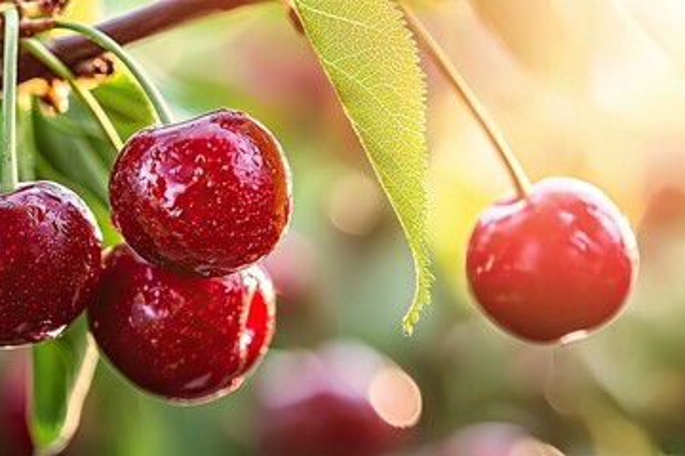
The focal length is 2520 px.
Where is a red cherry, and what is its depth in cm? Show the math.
Pixel: (181, 325)
Endpoints: (90, 308), (267, 342)
Apparent size = √((267 - 90)² + (342 - 308)²) = 180 px
Actual size ≈ 2.3 cm
Distance from the camera = focal length × actual size / apparent size = 2520 × 2.3 / 180 = 32.2 cm
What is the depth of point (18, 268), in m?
0.303
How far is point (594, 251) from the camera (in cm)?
35.8
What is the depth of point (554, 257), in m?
0.358
